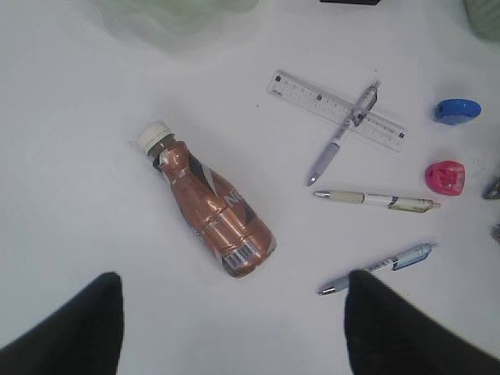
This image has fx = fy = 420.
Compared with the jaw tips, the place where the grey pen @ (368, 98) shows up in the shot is higher.
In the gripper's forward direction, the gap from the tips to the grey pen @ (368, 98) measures 14.9 in.
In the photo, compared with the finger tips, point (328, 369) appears lower.
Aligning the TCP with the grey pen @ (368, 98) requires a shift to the right.
